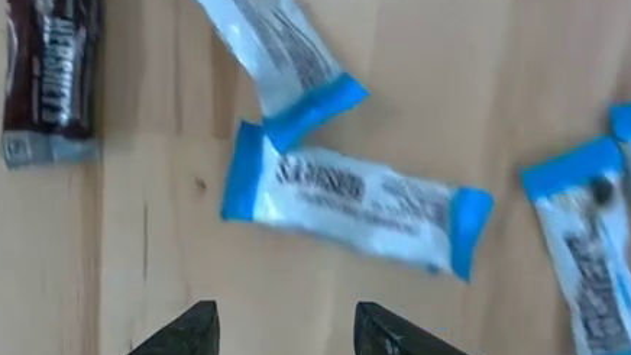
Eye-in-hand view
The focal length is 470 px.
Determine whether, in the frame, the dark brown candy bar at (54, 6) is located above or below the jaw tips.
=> Above.
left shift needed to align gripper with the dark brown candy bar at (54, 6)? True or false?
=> True.
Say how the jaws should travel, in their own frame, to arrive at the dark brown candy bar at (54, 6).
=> Left 0.067m, up 0.074m and forward 0.055m.
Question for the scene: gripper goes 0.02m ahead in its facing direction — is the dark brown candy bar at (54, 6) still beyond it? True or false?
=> True.
